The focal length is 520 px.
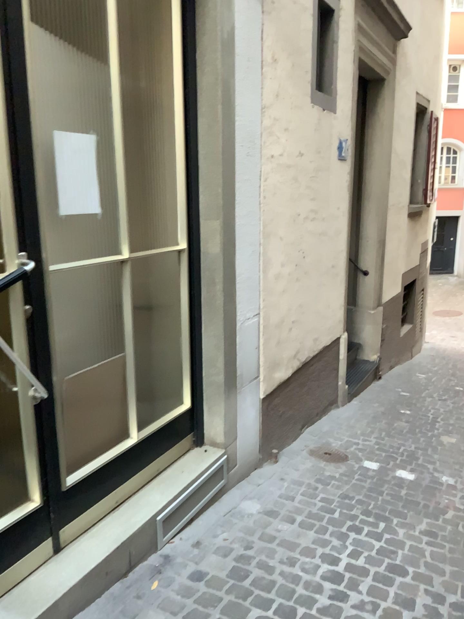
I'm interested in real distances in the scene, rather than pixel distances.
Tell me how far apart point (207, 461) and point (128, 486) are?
1.65 ft

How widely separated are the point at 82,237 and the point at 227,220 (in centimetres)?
79

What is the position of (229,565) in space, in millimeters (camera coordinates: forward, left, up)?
(2250, 6, -1143)

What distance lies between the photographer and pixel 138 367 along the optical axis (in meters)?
2.78

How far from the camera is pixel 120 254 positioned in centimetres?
220

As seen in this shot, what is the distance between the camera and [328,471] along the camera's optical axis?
3299mm

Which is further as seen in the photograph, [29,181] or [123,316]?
[123,316]

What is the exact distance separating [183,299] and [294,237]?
1.05m

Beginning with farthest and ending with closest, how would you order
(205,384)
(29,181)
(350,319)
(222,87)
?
1. (350,319)
2. (205,384)
3. (222,87)
4. (29,181)

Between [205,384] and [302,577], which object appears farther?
[205,384]

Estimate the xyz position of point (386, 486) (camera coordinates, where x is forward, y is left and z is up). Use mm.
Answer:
(3164, -951, -1120)

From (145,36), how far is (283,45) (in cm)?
83

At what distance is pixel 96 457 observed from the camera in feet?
7.40

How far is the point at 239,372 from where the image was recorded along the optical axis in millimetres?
2891

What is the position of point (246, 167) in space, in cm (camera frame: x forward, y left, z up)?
(272, -8, 71)

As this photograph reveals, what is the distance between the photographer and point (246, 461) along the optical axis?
311 cm

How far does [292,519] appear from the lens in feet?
8.75

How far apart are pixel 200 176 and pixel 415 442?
106 inches

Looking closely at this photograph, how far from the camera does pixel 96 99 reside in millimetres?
2227

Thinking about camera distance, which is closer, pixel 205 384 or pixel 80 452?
pixel 80 452

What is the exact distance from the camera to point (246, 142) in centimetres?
269

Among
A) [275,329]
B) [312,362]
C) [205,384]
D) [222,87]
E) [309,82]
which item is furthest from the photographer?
[312,362]

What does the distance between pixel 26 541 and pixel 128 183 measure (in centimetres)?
172
